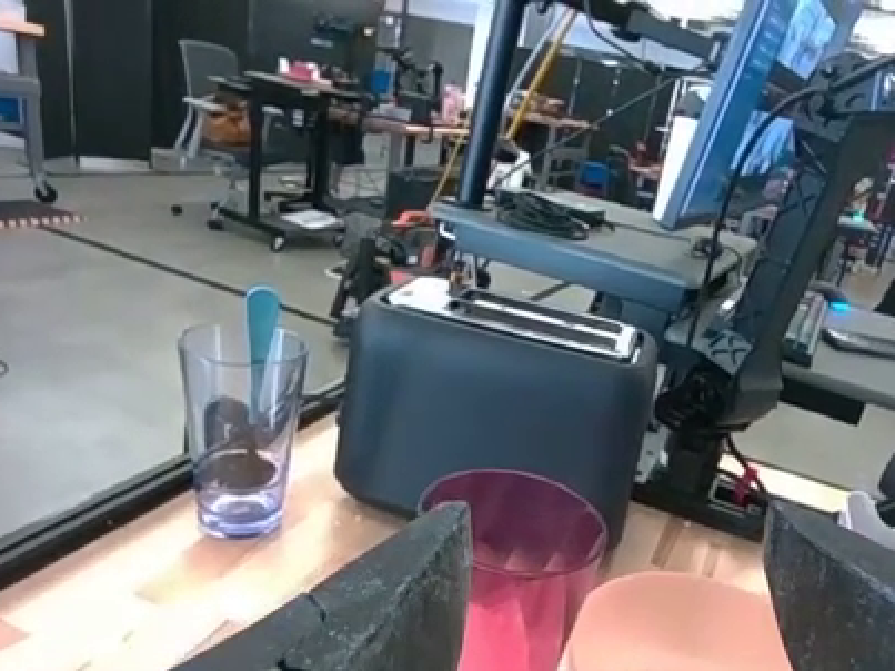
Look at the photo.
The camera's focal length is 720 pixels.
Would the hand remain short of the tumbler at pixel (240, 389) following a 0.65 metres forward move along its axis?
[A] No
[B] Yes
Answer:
[A]
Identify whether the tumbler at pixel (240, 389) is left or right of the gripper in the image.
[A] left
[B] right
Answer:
[A]
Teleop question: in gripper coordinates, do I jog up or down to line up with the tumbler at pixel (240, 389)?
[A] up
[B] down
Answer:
[B]
